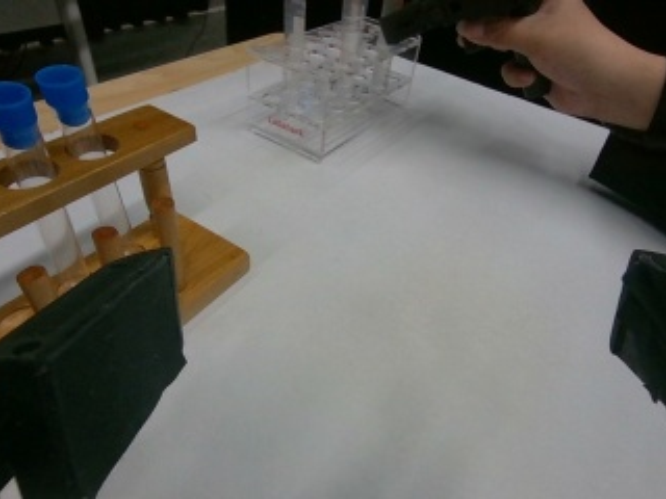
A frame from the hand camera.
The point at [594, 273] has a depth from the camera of 31 centimeters.
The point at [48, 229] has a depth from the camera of 20 centimeters.
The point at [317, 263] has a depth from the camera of 29 centimeters.
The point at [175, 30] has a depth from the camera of 229 centimeters.
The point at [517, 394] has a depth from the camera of 23 centimeters.
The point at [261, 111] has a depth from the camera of 44 centimeters.
